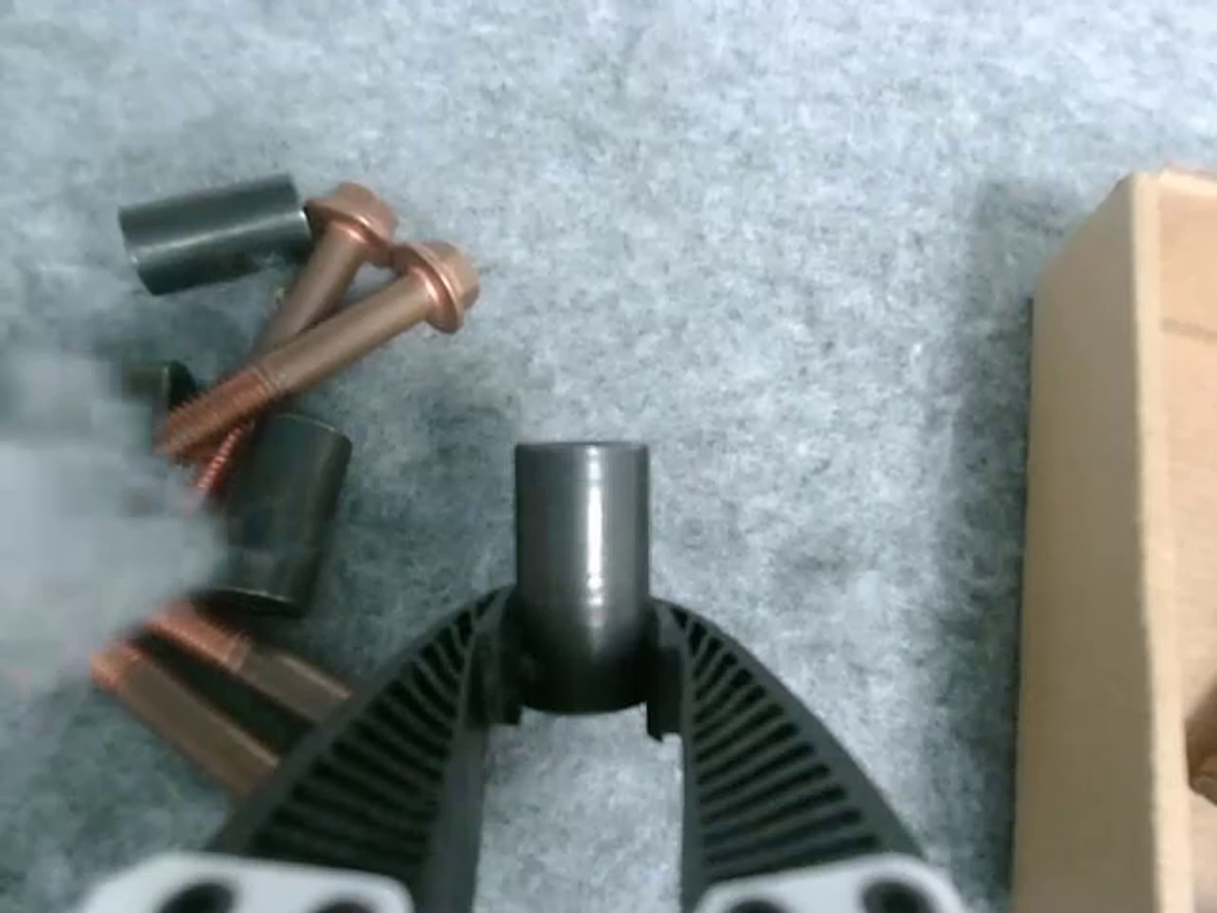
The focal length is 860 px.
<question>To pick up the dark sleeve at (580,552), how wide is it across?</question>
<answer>1.8 centimetres</answer>
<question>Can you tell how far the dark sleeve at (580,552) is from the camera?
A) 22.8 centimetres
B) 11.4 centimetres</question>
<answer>B)</answer>
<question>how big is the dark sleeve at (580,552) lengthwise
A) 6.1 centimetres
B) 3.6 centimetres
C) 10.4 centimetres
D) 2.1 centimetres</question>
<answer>B)</answer>
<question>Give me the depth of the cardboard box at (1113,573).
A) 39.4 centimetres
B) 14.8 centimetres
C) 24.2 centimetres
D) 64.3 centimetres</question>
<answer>B)</answer>
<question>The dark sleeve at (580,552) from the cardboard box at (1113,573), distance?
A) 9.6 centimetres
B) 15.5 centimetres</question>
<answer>A)</answer>
